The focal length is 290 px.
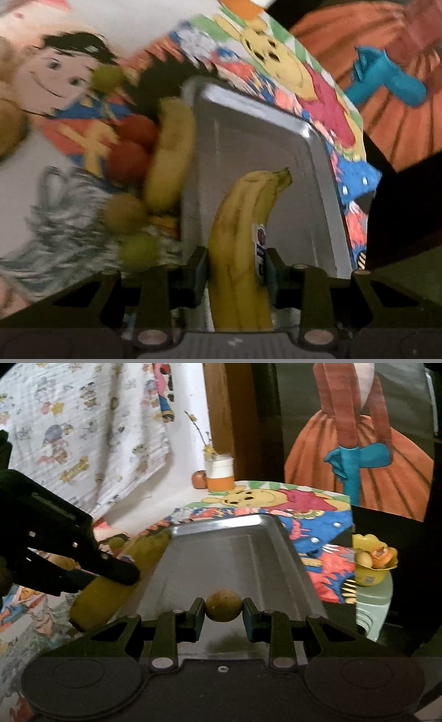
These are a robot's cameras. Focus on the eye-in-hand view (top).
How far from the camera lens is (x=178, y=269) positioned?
0.362ft

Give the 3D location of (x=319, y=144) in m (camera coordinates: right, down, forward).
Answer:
(0.131, -0.047, 0.358)

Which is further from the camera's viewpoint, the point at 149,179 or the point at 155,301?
the point at 149,179

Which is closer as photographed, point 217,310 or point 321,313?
point 321,313

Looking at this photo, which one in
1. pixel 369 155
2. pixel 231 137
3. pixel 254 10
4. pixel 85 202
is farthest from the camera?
pixel 369 155

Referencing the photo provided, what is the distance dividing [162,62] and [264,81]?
0.476ft

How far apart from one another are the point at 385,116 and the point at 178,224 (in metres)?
0.798

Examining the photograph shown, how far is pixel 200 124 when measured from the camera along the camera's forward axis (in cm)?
27.5

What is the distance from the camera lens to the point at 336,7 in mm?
616

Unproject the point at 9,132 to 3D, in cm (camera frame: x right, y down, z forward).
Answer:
(-12.9, -2.9, 13.5)

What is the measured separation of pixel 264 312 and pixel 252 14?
0.487 metres

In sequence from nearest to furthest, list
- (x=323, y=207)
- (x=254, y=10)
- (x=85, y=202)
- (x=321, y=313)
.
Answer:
(x=321, y=313)
(x=85, y=202)
(x=323, y=207)
(x=254, y=10)

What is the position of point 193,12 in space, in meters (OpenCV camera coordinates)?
(-0.044, -0.254, 0.377)

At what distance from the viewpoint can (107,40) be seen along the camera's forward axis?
0.253 m

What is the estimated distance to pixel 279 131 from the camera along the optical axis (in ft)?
1.127

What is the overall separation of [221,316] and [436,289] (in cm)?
81.7

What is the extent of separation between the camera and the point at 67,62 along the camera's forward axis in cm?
21.4

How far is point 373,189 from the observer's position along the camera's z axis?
0.397 meters

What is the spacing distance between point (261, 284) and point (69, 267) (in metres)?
0.115

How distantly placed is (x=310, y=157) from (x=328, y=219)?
0.085 meters

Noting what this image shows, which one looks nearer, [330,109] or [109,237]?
[109,237]

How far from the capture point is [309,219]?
301mm

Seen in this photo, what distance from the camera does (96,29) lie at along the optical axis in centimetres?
25.0
